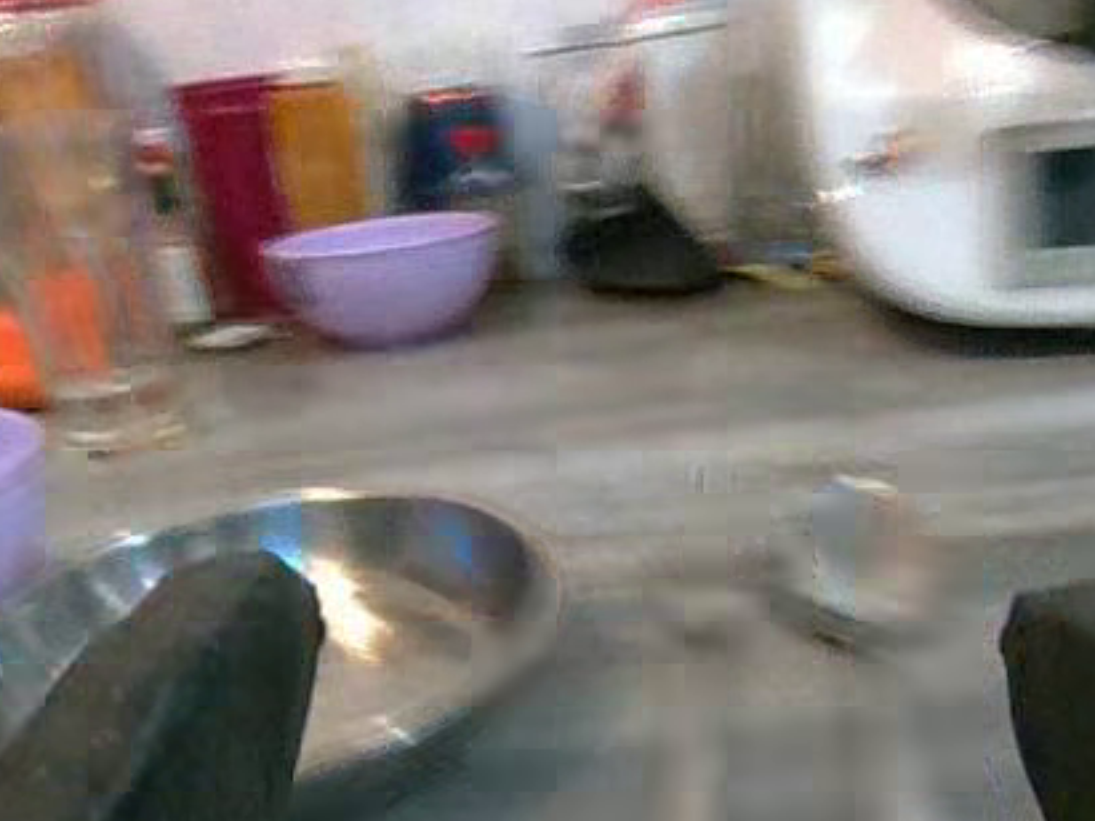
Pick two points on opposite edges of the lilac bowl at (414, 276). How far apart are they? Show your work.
True span ≈ 12.7 cm
Edge pixels: (286, 298), (493, 263)
Apparent span = √((493 - 286)² + (298 - 263)²) = 210 px
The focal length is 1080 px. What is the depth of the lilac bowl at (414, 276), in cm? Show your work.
Distance = focal length × true span / apparent span = 1080 × 12.7 / 210 = 65.3 cm
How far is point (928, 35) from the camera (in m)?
0.527
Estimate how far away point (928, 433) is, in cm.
42.1
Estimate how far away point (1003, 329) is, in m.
0.538
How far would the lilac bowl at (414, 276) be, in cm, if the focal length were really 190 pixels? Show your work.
Distance = focal length × true span / apparent span = 190 × 12.7 / 210 = 11.5 cm
